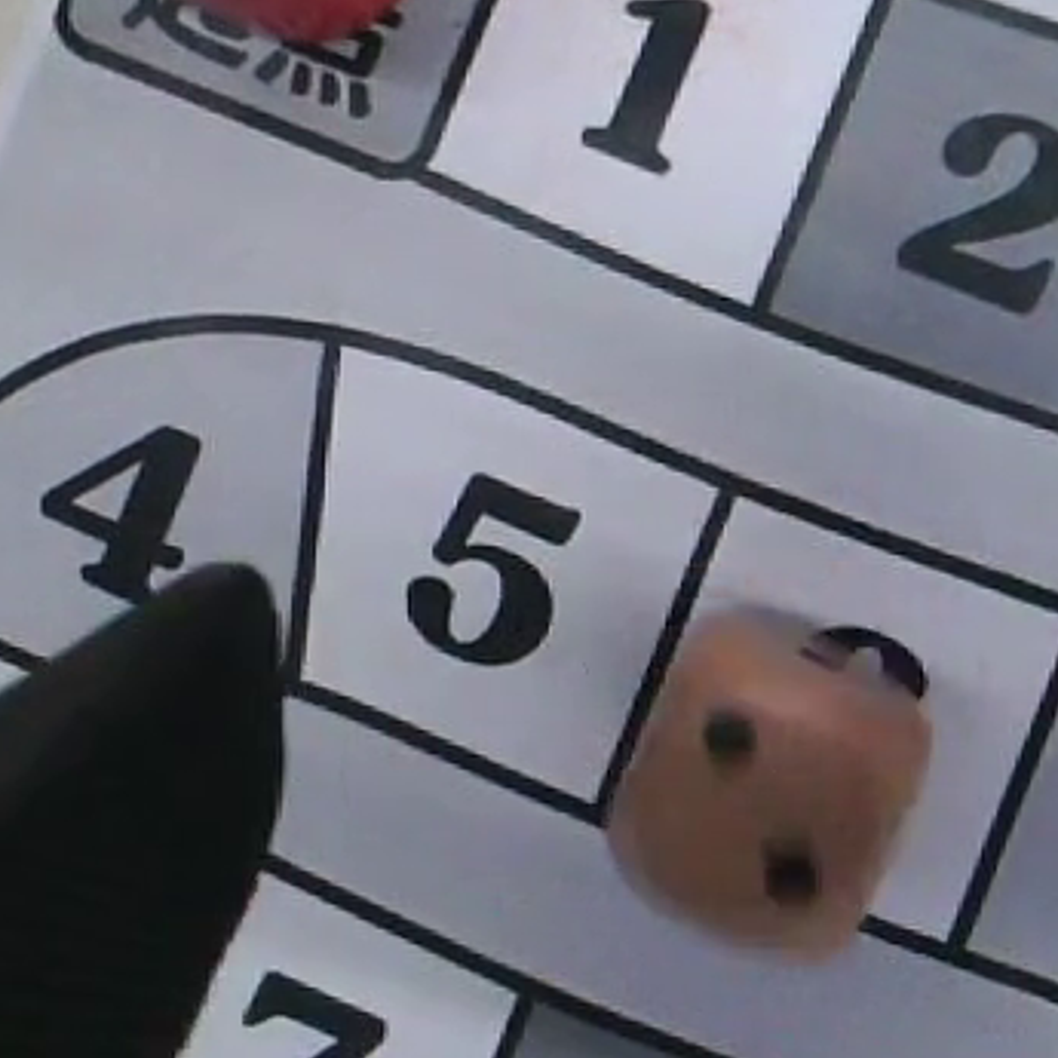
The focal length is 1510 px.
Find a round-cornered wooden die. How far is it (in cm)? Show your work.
Location: (771, 783)
Opposite edges: (642, 730), (898, 842)
Span in pixels = sqrt((898 - 642)^2 + (842 - 730)^2) = 279 px
Real span: about 3.1 cm
Distance = focal length * real span / span in pixels = 1510 * 3.1 / 279 = 16.8 cm
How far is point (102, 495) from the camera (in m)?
0.199
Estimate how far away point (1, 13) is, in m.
0.201
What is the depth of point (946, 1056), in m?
0.188
